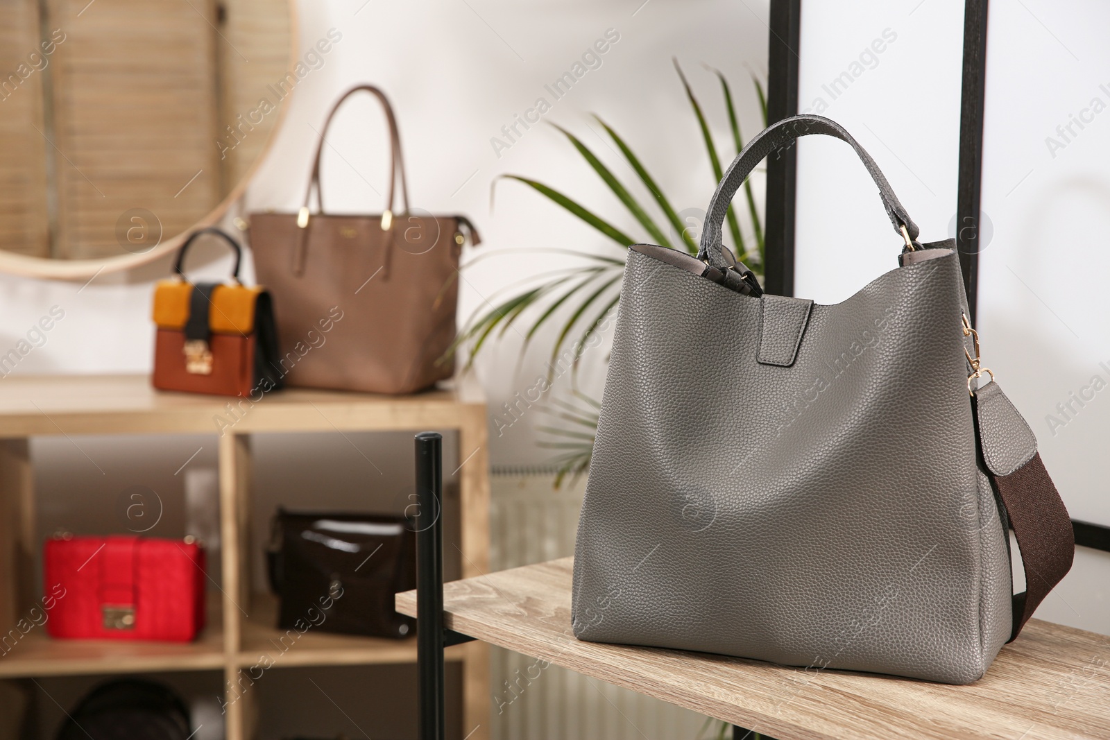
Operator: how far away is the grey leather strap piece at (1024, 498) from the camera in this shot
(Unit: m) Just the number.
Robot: 0.94
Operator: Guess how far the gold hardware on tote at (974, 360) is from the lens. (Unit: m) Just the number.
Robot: 0.94
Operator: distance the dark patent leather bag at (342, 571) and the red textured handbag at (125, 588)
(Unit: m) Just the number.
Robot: 0.30
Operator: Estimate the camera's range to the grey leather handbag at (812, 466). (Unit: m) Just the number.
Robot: 0.92
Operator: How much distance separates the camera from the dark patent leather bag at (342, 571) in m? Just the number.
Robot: 1.71
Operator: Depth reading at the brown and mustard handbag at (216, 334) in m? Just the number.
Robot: 1.67
